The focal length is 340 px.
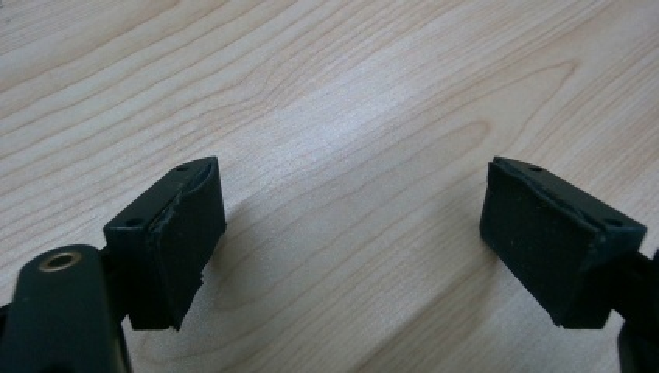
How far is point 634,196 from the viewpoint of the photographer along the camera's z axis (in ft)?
0.349

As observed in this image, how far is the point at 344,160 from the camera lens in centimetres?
11.1

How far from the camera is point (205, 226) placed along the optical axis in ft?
0.262

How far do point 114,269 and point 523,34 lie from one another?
6.25 inches

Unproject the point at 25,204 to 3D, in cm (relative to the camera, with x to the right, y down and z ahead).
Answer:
(-9.5, 0.5, 10.5)

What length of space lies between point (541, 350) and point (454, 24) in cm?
12.1

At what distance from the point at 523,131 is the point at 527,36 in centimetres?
4.7

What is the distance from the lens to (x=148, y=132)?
115 millimetres

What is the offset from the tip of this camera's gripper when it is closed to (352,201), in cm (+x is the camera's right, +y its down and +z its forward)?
(-0.3, 0.3, -0.6)

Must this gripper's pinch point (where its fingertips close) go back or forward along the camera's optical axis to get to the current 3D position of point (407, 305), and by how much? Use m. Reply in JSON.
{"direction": "back", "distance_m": 0.019}

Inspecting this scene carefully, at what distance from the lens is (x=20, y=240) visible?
100mm

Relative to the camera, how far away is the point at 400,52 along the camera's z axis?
0.131 meters

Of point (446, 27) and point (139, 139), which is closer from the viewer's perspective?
point (139, 139)

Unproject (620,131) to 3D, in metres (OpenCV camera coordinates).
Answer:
(0.101, -0.019, 0.117)

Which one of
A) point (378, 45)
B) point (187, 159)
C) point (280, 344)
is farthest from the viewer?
point (378, 45)

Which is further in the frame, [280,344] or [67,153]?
[67,153]

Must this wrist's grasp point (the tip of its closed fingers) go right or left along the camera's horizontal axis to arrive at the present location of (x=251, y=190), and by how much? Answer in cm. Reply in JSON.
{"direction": "left", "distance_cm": 3.5}

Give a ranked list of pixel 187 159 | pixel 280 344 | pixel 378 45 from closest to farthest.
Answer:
pixel 280 344 < pixel 187 159 < pixel 378 45

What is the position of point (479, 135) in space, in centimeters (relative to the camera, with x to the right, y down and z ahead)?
(5.1, -1.8, 11.6)

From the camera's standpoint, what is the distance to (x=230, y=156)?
112 millimetres

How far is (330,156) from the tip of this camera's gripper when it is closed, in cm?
1.5

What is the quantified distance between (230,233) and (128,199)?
3.5 cm

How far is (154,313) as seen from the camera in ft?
0.213

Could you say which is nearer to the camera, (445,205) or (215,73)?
(445,205)

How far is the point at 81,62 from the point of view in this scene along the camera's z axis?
12.8 cm

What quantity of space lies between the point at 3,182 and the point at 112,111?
3.9 centimetres

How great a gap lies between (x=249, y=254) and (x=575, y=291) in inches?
3.07
